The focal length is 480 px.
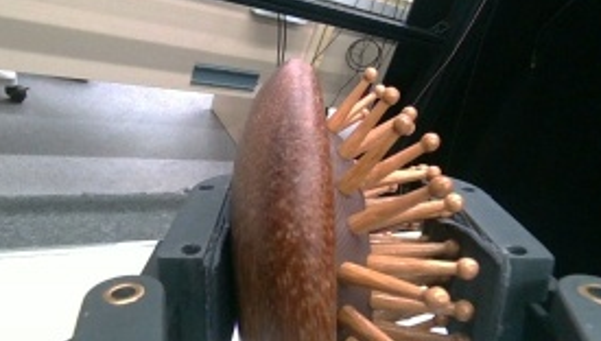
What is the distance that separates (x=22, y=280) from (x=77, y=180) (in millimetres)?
1148

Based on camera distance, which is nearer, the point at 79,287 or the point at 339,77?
the point at 79,287

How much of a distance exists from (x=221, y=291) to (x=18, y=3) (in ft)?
4.075

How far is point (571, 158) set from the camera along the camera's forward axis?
1.223 m

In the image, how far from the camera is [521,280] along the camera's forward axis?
0.256ft

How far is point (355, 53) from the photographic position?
5.148 ft

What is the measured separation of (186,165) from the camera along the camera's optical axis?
5.361 feet

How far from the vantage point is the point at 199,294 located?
7.7cm

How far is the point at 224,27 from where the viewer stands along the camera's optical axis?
1.320m

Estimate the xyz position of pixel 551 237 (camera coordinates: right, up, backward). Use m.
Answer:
(0.663, -0.177, -1.264)

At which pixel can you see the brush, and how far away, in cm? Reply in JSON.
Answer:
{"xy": [291, 261], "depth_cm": 7.1}

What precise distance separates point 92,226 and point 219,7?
67.5 cm

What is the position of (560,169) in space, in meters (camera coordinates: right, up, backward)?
(0.673, 0.002, -1.247)

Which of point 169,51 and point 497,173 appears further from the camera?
point 497,173

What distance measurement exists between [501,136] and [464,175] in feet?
0.576

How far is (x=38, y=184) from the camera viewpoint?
50.98 inches

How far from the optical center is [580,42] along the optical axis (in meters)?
1.206

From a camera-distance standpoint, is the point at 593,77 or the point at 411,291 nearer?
the point at 411,291
